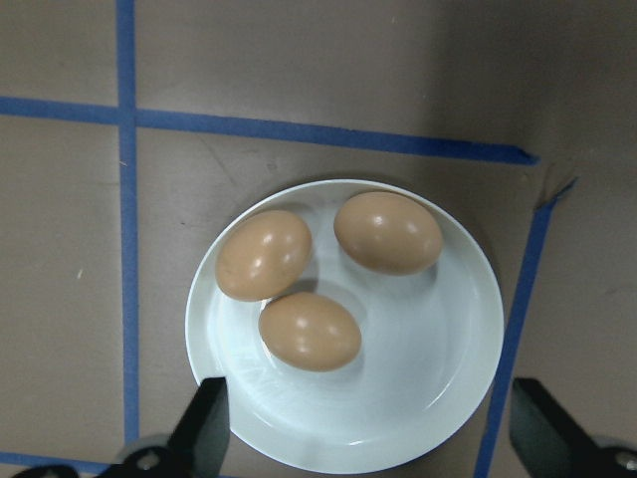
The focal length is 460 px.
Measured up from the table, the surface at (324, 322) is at 0.038 m.
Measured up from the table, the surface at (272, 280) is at 0.038 m.
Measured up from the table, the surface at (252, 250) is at 0.038 m.
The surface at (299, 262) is 0.031 m above the table.
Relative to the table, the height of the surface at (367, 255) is 0.033 m.
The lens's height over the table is 0.261 m.
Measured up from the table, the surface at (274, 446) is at 0.016 m.
